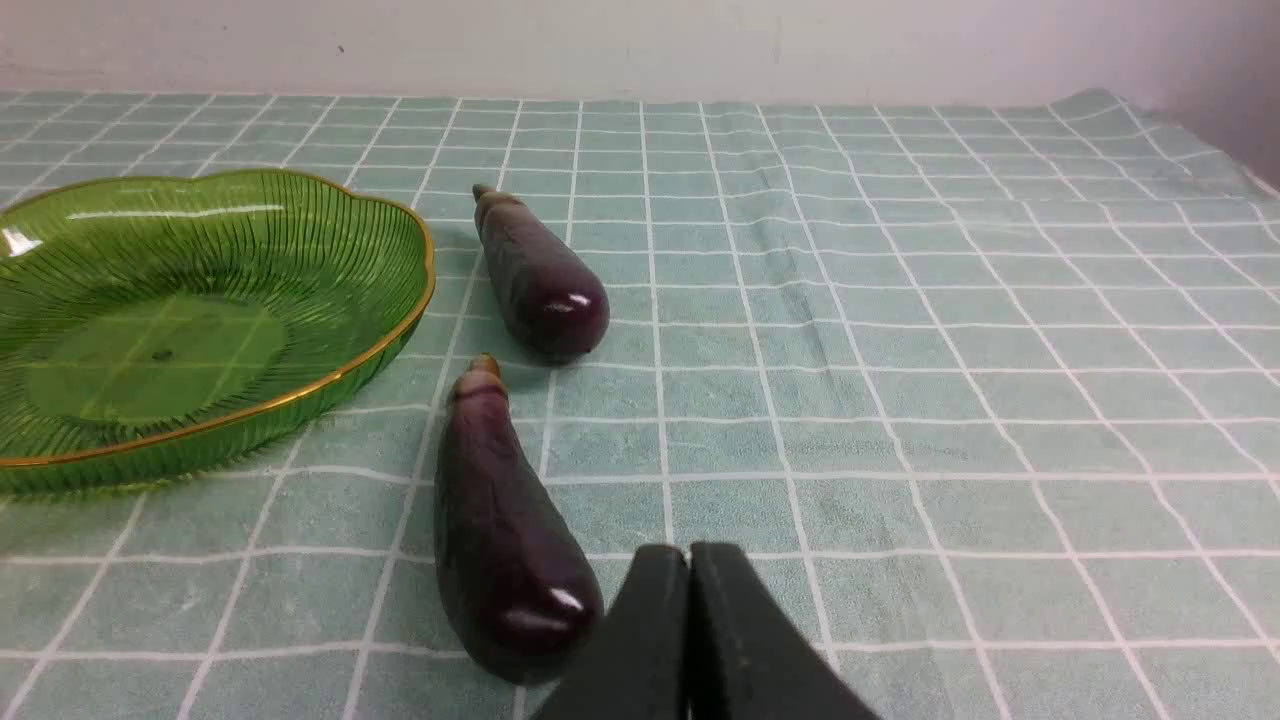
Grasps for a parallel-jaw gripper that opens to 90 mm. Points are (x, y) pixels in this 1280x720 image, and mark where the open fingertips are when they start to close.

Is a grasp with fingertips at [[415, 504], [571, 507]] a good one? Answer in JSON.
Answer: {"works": true}

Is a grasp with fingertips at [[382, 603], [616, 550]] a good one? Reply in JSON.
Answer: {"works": true}

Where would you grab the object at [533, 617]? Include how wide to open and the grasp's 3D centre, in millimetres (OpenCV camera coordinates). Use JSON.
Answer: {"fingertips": [[404, 529], [560, 493]], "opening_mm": 55, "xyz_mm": [-62, 48, 320]}

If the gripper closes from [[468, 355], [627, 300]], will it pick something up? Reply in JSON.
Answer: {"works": true}

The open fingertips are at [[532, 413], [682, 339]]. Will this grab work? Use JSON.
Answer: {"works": false, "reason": "misses"}

